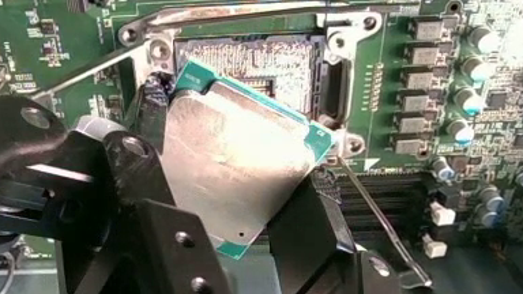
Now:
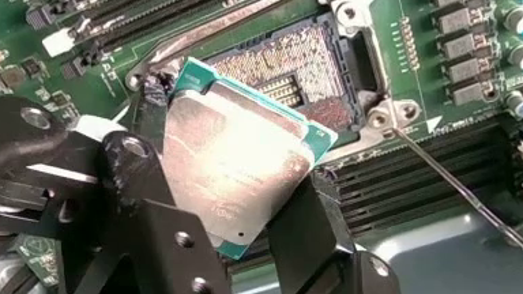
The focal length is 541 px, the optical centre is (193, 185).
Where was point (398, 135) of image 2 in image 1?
[340, 163]
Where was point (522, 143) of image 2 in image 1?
[435, 202]
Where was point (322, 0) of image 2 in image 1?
[320, 23]
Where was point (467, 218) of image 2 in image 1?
hidden
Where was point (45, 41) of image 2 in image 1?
out of view
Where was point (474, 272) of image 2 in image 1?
out of view
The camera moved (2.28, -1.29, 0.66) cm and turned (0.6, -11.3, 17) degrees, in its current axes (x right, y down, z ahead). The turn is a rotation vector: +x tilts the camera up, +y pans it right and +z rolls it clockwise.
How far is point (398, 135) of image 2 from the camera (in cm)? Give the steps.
Match in image 1: (340, 163)
Lens distortion: small
Corrected for the turn = (340, 163) rotated by (-0.6, 11.3, -17) degrees = (447, 105)
Parallax in x = 447 - 398 = 49 px
Pixels from centre = 447 - 193 = 254 px
Depth = (focal length · move right - pixels from centre · move ahead) / parallax = (541 · 2.28 - 254 · 0.66) / 49 = (1233.48 - 167.64) / 49 = 1065.84 / 49 = 21.8 cm
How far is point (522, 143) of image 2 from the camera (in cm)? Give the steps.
Match in image 1: (435, 202)
Lens distortion: small
Corrected for the turn = (435, 202) rotated by (-0.6, 11.3, -17) degrees = (570, 113)
Parallax in x = 570 - 522 = 48 px
Pixels from centre = 570 - 193 = 377 px
Depth = (focal length · move right - pixels from centre · move ahead) / parallax = (541 · 2.28 - 377 · 0.66) / 48 = (1233.48 - 248.82) / 48 = 984.66 / 48 = 20.5 cm
